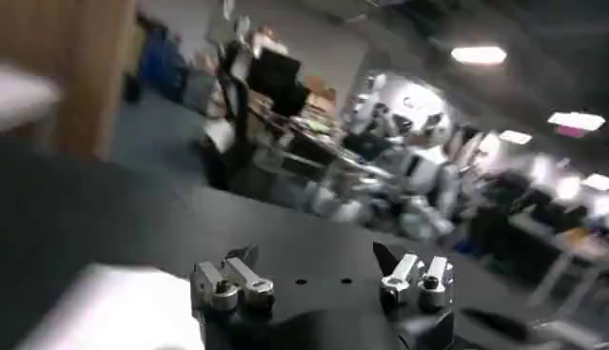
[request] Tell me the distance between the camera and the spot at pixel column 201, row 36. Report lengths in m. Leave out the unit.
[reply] 5.90
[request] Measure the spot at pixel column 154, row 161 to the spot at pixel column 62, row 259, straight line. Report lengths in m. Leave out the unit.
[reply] 2.79
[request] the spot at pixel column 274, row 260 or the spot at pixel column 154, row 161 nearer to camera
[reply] spot at pixel column 274, row 260
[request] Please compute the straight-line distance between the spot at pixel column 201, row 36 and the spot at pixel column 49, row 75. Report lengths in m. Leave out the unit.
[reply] 5.42
